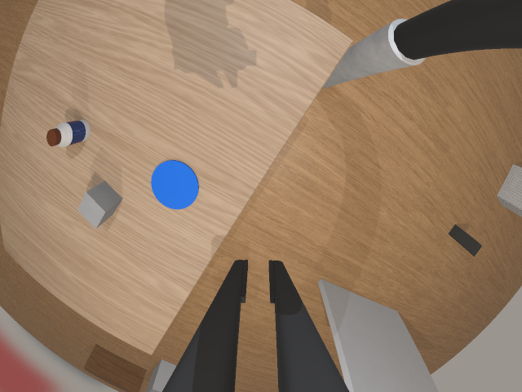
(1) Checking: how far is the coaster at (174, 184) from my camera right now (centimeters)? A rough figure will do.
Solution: 40 cm
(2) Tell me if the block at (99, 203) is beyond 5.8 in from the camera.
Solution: yep
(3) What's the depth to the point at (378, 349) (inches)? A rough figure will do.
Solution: 39 in
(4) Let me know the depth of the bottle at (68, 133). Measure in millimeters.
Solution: 303 mm
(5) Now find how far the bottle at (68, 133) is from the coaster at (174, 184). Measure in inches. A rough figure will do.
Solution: 9 in
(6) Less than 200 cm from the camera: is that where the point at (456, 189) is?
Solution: yep
